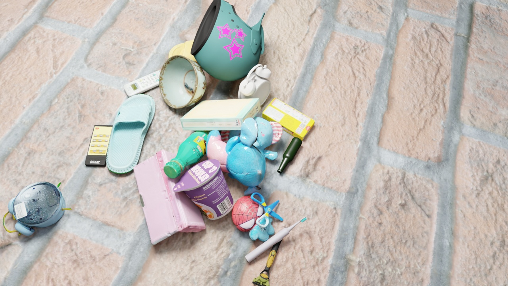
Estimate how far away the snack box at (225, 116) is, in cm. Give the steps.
Opposite edges: (182, 116), (257, 113)
Real span parallel to the image plane ≈ 21.7 cm
Span in pixels = sqrt((257 - 182)^2 + (116 - 113)^2) = 75 px
Focal length ≈ 360 px
Depth = focal length * real span / span in pixels = 360 * 21.7 / 75 = 104.2 cm
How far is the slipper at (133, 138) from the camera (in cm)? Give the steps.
Opposite edges: (142, 93), (115, 173)
Real span parallel to the image plane ≈ 24.7 cm
Span in pixels = sqrt((142 - 115)^2 + (173 - 93)^2) = 84 px
Depth = focal length * real span / span in pixels = 360 * 24.7 / 84 = 105.9 cm
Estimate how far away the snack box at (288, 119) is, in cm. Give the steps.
Opposite edges: (267, 105), (309, 131)
Real span parallel to the image plane ≈ 15.4 cm
Span in pixels = sqrt((309 - 267)^2 + (131 - 105)^2) = 49 px
Depth = focal length * real span / span in pixels = 360 * 15.4 / 49 = 113.1 cm
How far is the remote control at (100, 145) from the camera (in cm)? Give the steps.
Opposite edges: (101, 125), (94, 166)
Real span parallel to the image plane ≈ 12.3 cm
Span in pixels = sqrt((101 - 94)^2 + (166 - 125)^2) = 42 px
Depth = focal length * real span / span in pixels = 360 * 12.3 / 42 = 105.4 cm
